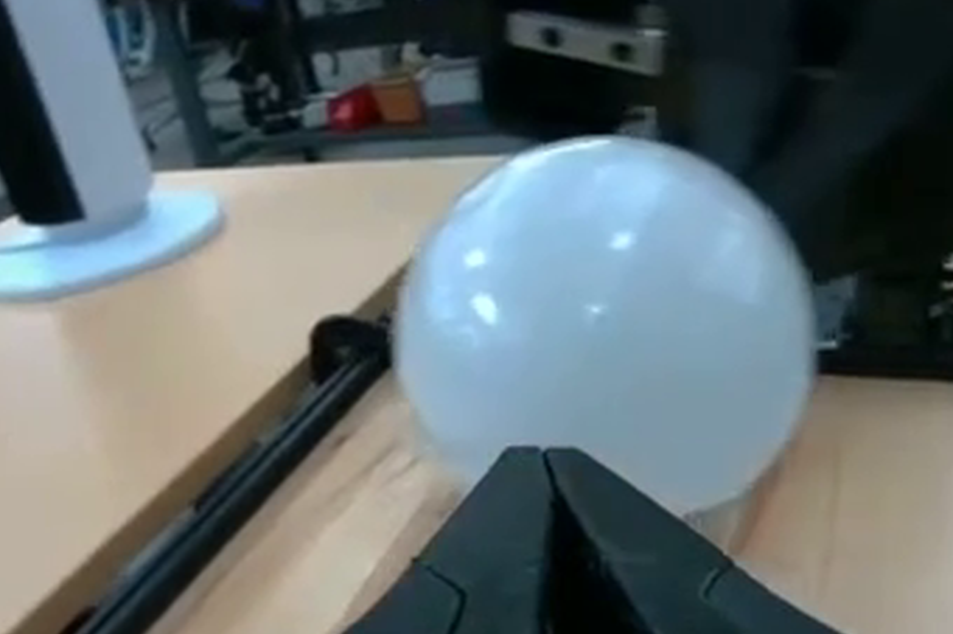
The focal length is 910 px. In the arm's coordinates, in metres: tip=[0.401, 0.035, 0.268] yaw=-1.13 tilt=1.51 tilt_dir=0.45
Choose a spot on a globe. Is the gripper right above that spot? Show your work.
Globe: pixel (536, 422)
Spot straight below the gripper: below the picture
Offset right in the picture ≈ 0.000 m
Offset up in the picture ≈ 0.022 m
Picture right, in the arm's axes = (cos(yaw), sin(yaw)) = (cos(-1.13), sin(-1.13)) = (0.427, -0.904)
Picture up, in the arm's axes = (-sin(yaw), cos(yaw)) = (0.904, 0.427)
Move = offset right × picture right + offset up × picture up = 0.000 × (0.427, -0.904) + 0.022 × (0.904, 0.427) = (0.020, 0.009) m
Target = tip + move = (0.401, 0.035) + (0.020, 0.009) = (0.421, 0.044) m
Length of the move = √(0.020² + 0.009²) = 0.022 m
Lined up (within 0.02 m)? 0.022 ≥ 0.02, so no
